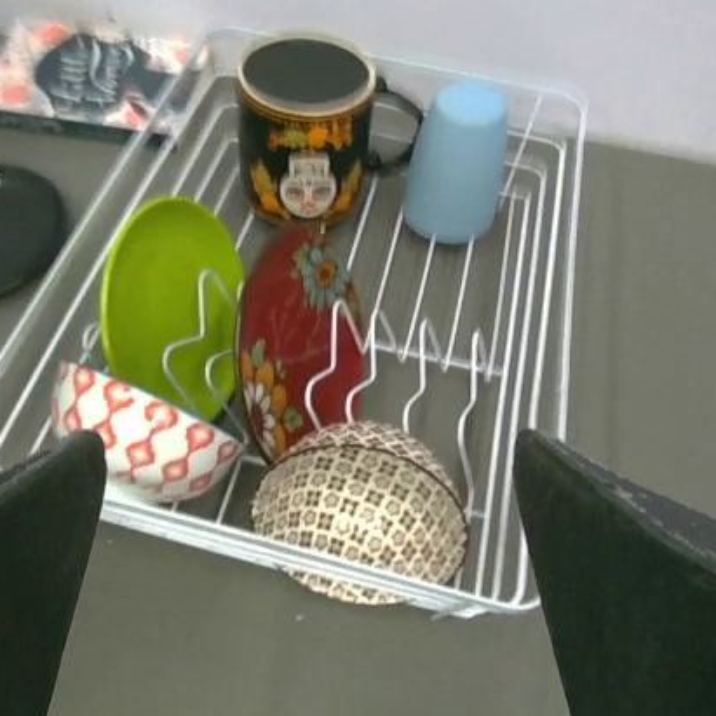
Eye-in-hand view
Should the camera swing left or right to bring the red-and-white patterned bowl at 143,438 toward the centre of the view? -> left
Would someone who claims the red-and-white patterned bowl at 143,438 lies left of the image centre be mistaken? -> no
